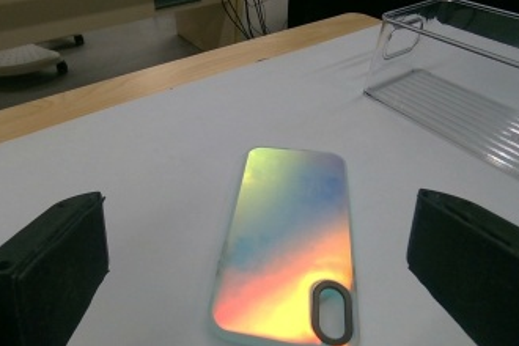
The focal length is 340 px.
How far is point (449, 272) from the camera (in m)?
0.081
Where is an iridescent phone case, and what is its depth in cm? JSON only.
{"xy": [283, 305], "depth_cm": 17.9}
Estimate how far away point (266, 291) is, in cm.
18.6
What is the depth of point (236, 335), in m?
0.169
